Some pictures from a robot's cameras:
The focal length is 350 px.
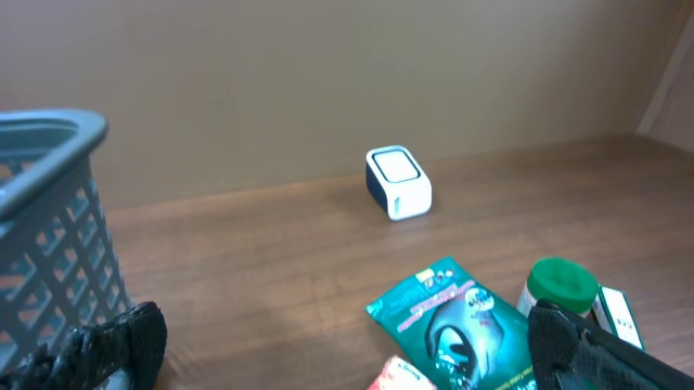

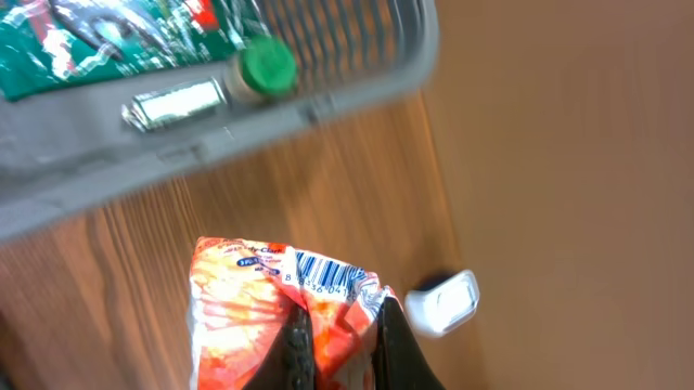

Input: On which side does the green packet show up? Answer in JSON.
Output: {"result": "left"}
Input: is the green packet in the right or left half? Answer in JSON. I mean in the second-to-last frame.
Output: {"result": "right"}
